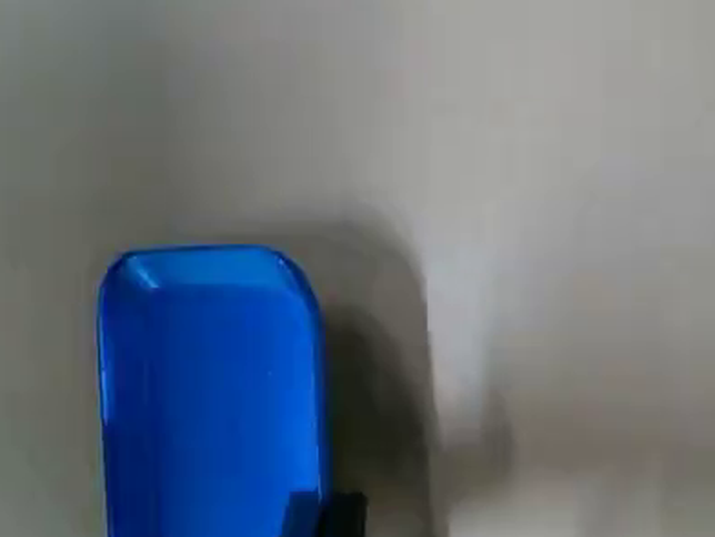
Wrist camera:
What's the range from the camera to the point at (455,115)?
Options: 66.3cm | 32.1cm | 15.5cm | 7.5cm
15.5cm
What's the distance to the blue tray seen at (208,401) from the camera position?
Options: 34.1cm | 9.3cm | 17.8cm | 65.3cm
17.8cm
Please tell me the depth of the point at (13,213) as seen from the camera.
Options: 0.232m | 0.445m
0.232m
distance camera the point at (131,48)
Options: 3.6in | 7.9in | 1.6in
7.9in
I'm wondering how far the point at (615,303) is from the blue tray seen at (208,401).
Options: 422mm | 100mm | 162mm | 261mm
100mm
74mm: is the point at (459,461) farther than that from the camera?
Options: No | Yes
Yes
